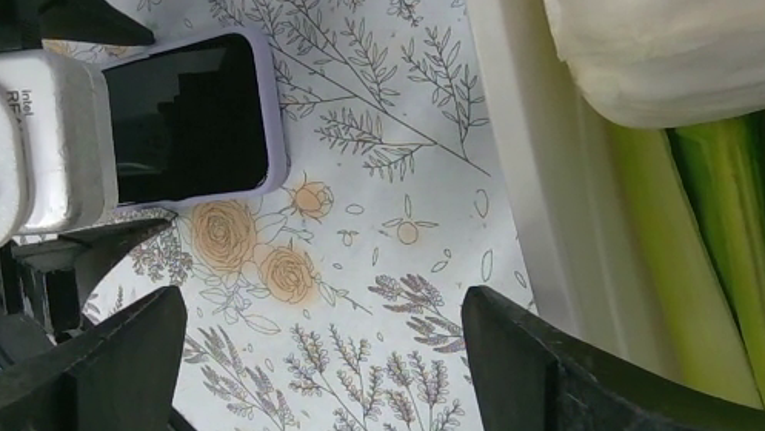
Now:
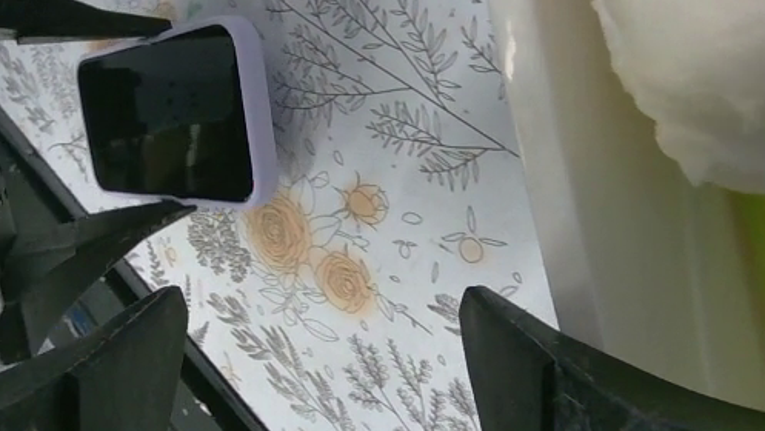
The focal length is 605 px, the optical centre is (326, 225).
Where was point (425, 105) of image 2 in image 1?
[369, 110]
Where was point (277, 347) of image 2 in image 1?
[216, 347]
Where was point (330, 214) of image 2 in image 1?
[277, 212]
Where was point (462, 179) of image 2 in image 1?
[400, 171]
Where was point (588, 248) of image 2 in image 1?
[538, 163]
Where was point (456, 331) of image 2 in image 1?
[394, 309]
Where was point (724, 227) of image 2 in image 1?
[611, 183]
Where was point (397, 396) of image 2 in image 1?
[337, 378]
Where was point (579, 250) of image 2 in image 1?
[531, 164]
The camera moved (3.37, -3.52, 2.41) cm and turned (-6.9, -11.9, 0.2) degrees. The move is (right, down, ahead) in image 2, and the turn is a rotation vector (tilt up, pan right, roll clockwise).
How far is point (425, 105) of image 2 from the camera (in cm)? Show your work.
In image 1: (369, 110)
Lens distortion: small
Corrected for the turn = (369, 110) rotated by (6.9, 11.9, -0.2) degrees = (502, 26)
Parallax in y = 26 - 105 = -79 px
Pixels from centre = 26 - 225 = -199 px
Depth = (focal length × move down - pixels from centre × move ahead) / parallax = (605 × (-3.52) - (-199) × 2.41) / (-79) = (-2129.6 - (-479.59)) / (-79) = -1650.01 / (-79) = 20.9 cm
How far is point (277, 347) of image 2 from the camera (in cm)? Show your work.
In image 1: (216, 347)
Lens distortion: small
Corrected for the turn = (216, 347) rotated by (6.9, 11.9, -0.2) degrees = (344, 271)
Parallax in y = 271 - 347 = -76 px
Pixels from centre = 271 - 225 = 46 px
Depth = (focal length × move down - pixels from centre × move ahead) / parallax = (605 × (-3.52) - 46 × 2.41) / (-76) = (-2129.6 - 110.86) / (-76) = -2240.46 / (-76) = 29.5 cm
